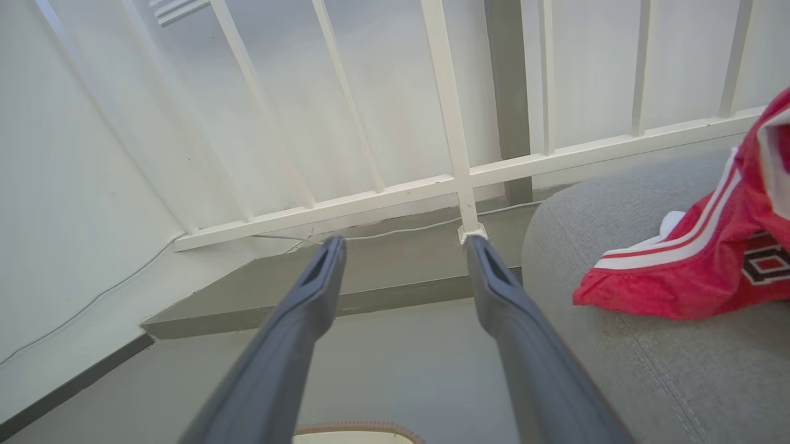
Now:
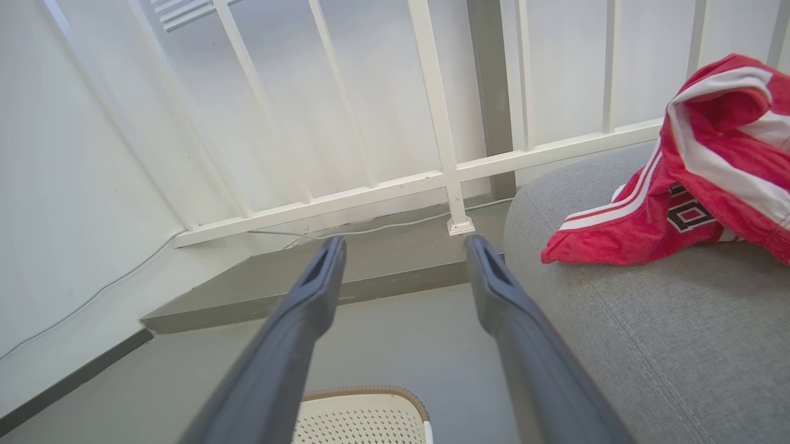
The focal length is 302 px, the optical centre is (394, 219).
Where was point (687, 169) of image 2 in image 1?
[776, 211]
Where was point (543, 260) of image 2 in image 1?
[575, 301]
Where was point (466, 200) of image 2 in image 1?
[478, 204]
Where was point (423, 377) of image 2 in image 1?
[430, 404]
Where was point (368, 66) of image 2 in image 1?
[375, 62]
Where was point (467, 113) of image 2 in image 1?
[481, 112]
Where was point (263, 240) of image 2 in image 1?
[267, 244]
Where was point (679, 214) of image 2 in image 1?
[753, 262]
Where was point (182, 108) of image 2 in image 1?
[179, 108]
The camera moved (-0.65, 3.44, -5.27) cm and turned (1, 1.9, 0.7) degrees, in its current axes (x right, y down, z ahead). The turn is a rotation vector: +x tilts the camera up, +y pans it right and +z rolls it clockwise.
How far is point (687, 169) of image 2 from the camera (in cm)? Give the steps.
Match in image 1: (776, 211)
Lens distortion: too large to triangulate
Estimated depth ≈ 22.2 cm
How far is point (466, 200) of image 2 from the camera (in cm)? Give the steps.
Match in image 1: (478, 204)
Lens distortion: small
Without the rotation = (478, 204) rotated by (-1, -1.9, -0.7) degrees = (467, 208)
Shift in y = 208 − 200 = 8 px, too small to triangulate
Estimated depth ≈ 104.8 cm
